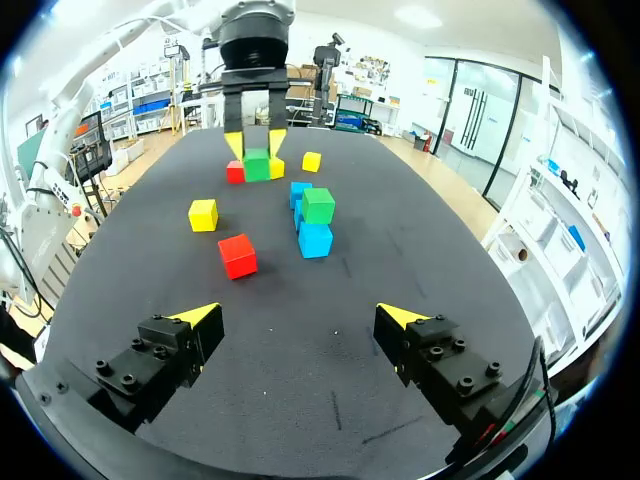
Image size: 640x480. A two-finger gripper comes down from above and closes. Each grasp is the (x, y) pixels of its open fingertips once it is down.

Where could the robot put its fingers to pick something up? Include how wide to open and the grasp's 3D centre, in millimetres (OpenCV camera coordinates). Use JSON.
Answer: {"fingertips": [[214, 270], [261, 254]], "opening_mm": 53, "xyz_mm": [-70, 31, 212]}

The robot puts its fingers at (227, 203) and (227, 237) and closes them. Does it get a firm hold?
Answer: No

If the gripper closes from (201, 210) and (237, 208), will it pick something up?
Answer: No

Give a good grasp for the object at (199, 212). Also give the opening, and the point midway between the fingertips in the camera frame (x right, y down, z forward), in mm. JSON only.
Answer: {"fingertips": [[186, 221], [224, 219]], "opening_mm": 53, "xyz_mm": [-132, -16, 254]}

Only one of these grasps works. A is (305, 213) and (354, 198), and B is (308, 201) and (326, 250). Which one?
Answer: B

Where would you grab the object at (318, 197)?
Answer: [[290, 224], [338, 222]]

